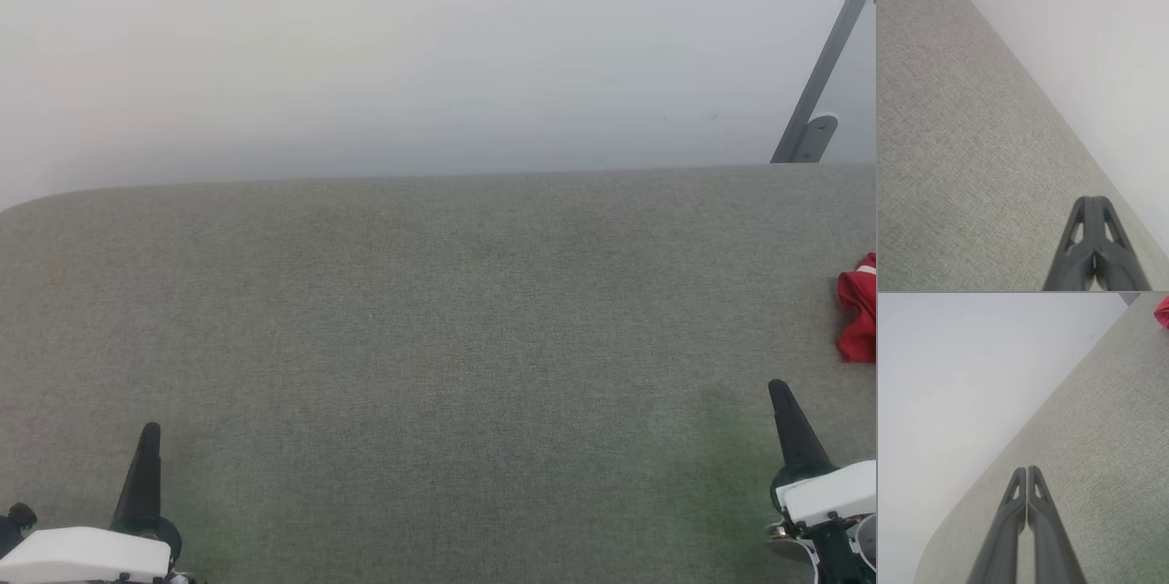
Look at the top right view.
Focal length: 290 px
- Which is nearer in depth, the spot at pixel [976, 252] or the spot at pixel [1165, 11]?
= spot at pixel [976, 252]
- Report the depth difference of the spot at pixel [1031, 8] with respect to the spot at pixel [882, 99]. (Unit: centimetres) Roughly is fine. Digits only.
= 30
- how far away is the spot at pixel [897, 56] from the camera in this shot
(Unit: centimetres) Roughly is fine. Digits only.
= 23
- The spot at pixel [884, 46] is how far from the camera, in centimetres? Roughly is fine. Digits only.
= 22
